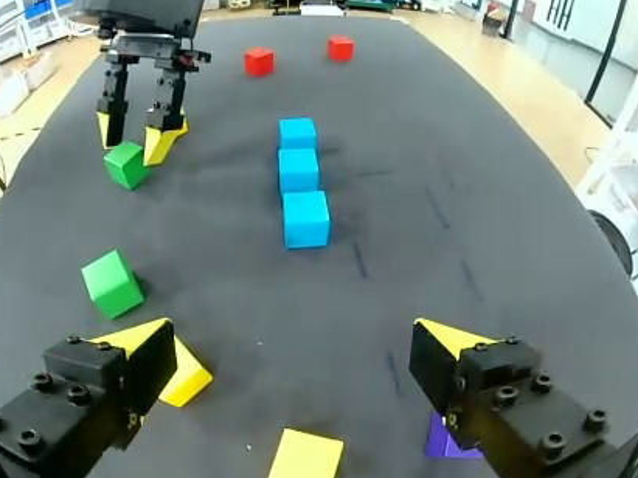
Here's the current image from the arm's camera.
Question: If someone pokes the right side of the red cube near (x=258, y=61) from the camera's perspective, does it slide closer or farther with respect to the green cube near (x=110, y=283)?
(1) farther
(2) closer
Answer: (2)

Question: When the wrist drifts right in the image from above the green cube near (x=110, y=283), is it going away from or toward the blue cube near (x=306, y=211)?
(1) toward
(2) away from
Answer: (1)

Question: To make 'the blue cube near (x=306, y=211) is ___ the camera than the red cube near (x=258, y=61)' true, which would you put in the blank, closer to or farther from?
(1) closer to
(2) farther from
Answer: (1)

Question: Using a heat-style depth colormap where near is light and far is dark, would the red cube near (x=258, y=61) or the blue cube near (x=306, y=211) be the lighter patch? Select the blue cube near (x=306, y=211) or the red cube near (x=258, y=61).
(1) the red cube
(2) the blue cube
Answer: (2)

